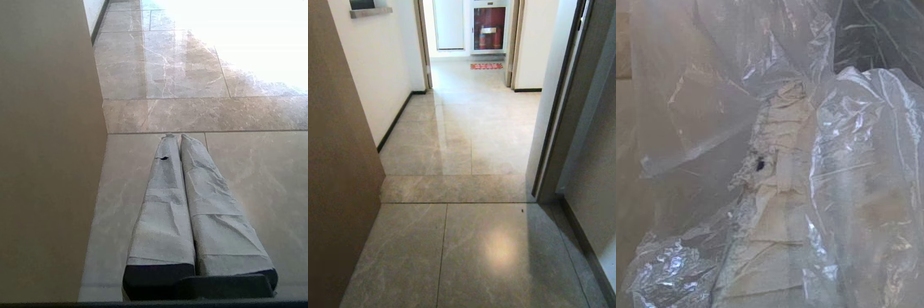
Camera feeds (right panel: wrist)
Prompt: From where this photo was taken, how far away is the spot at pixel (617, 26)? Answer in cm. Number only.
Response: 129.5

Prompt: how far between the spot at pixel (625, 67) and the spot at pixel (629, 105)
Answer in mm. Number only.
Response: 127

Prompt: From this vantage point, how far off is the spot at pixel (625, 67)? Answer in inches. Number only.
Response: 46.7

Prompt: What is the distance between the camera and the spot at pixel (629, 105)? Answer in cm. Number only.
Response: 110.7

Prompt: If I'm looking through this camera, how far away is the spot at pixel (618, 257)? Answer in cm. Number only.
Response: 87.6

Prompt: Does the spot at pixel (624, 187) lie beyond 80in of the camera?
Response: no

